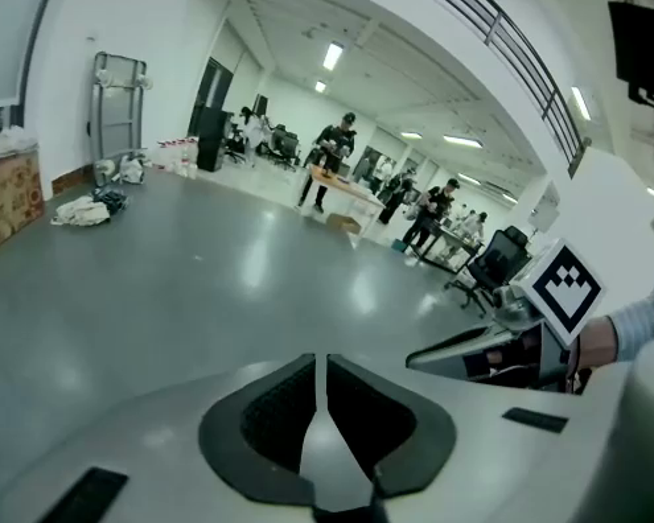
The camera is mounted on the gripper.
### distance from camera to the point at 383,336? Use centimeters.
around 116.7 cm

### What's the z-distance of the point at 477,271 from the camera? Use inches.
around 80.9 in

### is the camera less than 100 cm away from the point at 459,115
no

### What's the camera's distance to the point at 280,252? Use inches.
around 58.0 in

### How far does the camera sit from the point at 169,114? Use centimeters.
around 179.5 cm

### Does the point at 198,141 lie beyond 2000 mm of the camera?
yes

